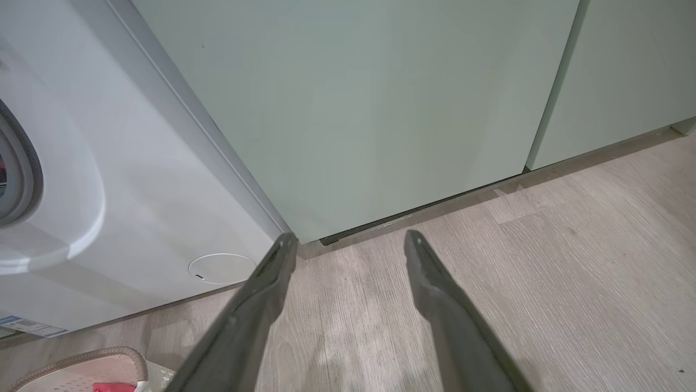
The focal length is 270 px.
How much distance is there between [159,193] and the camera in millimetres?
313

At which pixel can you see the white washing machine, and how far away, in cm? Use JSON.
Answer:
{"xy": [136, 190], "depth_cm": 30.3}

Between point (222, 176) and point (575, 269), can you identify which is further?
point (575, 269)

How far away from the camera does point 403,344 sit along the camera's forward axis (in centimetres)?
41.0

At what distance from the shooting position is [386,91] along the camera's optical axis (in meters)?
0.289

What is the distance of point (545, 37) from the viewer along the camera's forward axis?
28.6cm

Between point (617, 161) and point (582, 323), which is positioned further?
point (617, 161)

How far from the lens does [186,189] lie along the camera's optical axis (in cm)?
31.7

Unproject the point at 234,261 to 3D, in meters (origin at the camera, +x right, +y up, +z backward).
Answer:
(-0.194, -0.110, -0.453)

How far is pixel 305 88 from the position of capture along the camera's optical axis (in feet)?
0.873

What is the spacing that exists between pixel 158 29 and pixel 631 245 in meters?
0.699

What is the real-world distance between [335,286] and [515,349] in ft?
0.970

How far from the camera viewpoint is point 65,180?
0.960ft

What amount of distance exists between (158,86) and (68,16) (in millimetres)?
75

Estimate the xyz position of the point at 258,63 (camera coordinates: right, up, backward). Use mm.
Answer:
(-81, 122, -239)

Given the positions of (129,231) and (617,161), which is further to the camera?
(617,161)

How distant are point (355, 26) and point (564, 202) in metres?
0.519

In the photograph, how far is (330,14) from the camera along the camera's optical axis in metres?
0.224
